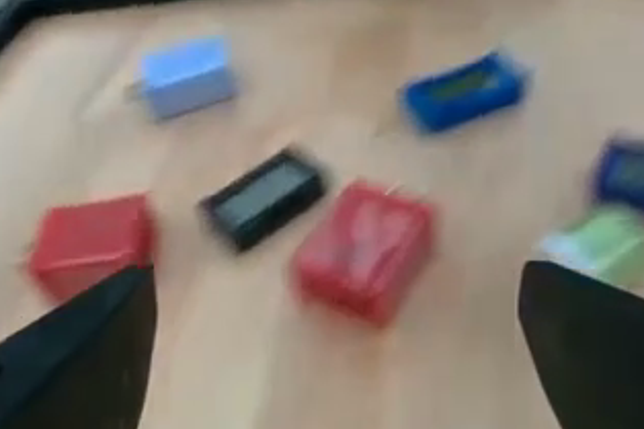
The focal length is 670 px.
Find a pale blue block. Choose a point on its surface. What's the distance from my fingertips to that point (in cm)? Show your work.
Where the fingertips would meet: pixel (335, 285), depth ~ 11.0 cm
Pale blue block: pixel (189, 81), depth ~ 43.4 cm
Ahead = object depth - fingertip depth = 43.4 - 11.0 = 32.4 cm
Right of the fingertips ~ -6.5 cm
Down from the fingertips ~ -7.6 cm
Distance = sqrt(ahead**2 + right**2 + down**2) = sqrt(32.4**2 + (-6.5)**2 + (-7.6)**2) = 33.9 cm
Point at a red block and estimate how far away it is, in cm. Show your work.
Pixel: (361, 255)
Edges: (341, 308), (386, 193)
Apparent span = sqrt((386 - 341)**2 + (308 - 193)**2) = 123 px
Physical span ~ 5.6 cm
Distance from the camera = focal length * physical span / apparent span = 670 * 5.6 / 123 = 30.5 cm
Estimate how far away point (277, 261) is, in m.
0.33
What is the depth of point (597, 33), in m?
0.41
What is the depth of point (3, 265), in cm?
37.1
